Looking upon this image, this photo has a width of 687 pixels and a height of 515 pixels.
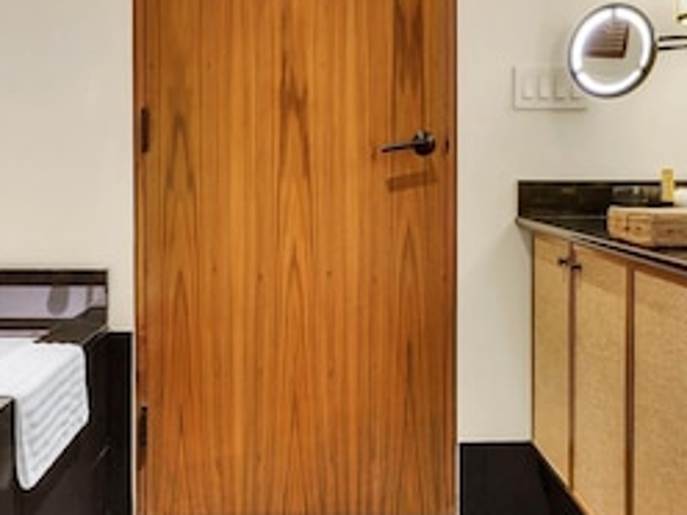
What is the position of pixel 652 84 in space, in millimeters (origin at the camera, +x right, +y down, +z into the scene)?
(895, -507, 2686)

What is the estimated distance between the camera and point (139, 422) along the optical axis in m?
2.69

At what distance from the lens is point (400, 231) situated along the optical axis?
106 inches

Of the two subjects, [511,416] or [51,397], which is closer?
[51,397]

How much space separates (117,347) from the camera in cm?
265

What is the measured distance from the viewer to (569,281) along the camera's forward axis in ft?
7.50

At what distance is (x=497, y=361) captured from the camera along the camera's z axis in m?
2.74

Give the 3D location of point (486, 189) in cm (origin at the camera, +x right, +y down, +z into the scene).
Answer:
(41, -20, 269)

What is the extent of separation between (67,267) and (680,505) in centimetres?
172

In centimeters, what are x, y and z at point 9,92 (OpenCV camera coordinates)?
(-95, -47, 259)

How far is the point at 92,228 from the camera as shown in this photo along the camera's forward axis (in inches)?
104

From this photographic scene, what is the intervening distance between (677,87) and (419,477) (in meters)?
1.35

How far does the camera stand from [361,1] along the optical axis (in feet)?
8.51

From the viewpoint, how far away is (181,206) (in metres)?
2.64

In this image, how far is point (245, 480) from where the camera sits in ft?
8.97

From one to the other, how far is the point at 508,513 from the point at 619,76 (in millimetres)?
1291

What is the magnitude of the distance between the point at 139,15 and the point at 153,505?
54.9 inches

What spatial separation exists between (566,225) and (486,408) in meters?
0.64

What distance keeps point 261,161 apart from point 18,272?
75 cm

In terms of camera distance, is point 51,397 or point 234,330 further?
point 234,330
